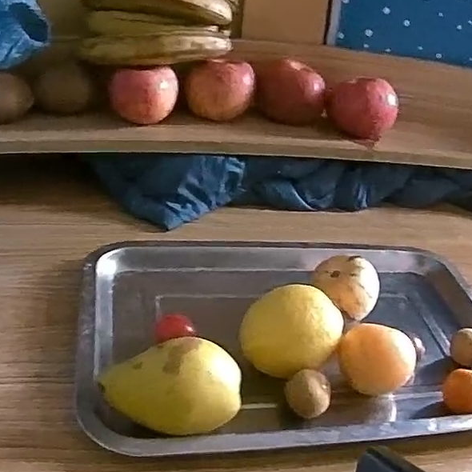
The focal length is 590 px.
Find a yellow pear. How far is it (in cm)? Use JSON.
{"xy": [174, 384], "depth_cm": 29.5}
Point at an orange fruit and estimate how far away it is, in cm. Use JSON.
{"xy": [377, 358], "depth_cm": 33.2}
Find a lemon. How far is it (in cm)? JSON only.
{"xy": [288, 330], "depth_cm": 33.6}
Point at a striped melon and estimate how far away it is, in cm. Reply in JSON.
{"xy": [346, 286], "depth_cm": 38.4}
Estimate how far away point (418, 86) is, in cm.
58.4
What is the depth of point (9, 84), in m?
0.501
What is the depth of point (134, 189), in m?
0.521
